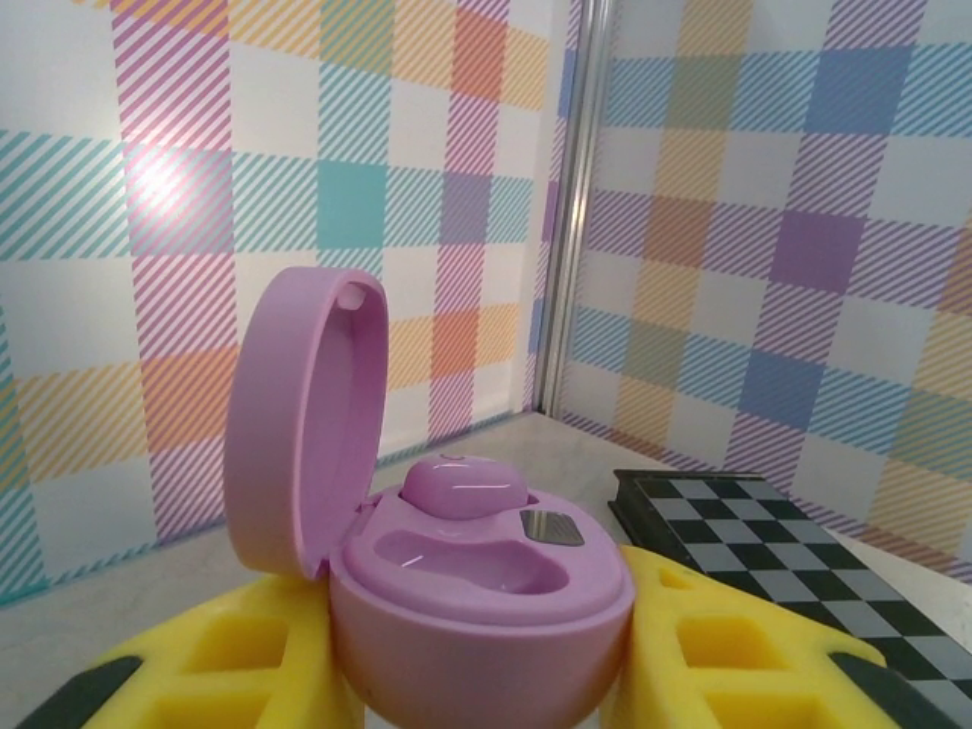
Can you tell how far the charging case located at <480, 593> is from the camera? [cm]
around 6.3 cm
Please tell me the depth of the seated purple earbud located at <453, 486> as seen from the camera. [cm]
around 8.6 cm
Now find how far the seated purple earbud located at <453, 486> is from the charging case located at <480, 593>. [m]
around 0.024 m
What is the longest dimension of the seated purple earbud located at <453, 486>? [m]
around 0.019 m
